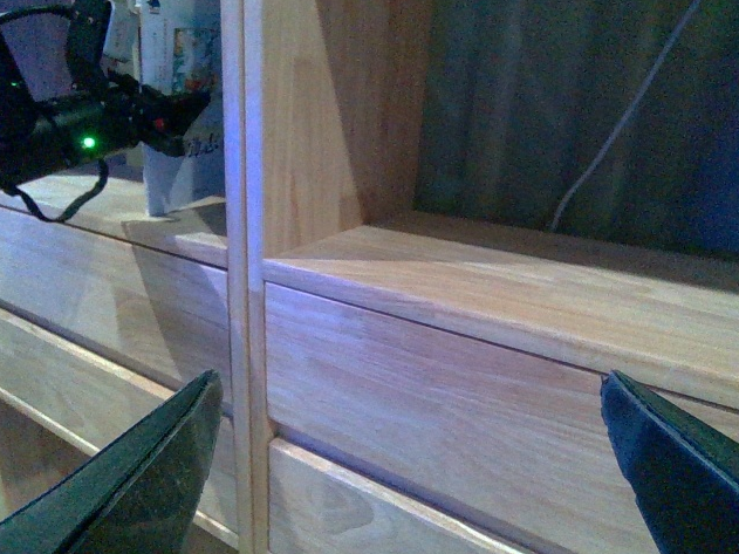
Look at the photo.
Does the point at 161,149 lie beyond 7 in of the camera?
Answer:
Yep
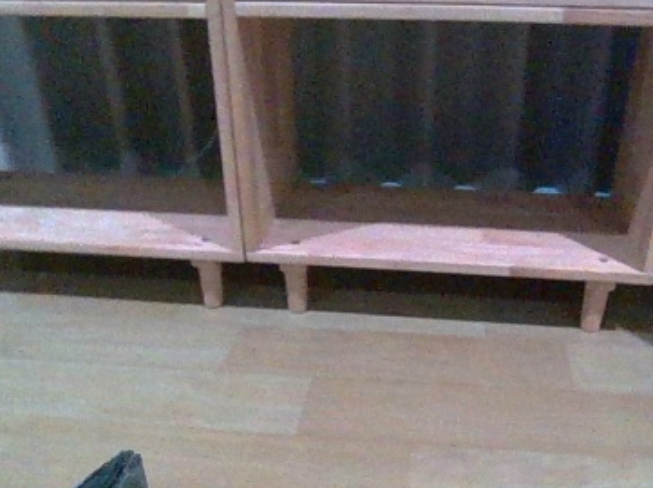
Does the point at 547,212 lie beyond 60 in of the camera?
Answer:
Nope
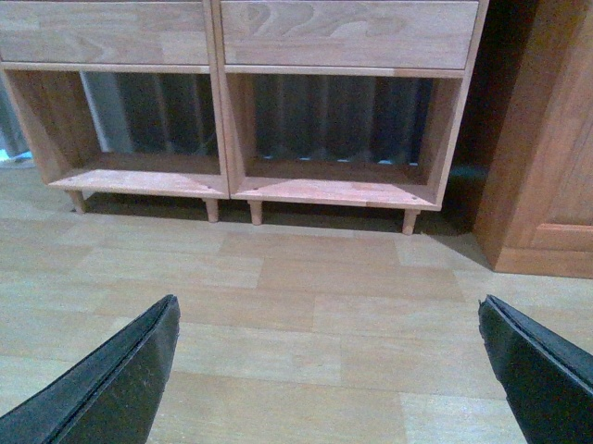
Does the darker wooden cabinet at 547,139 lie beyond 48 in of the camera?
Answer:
Nope
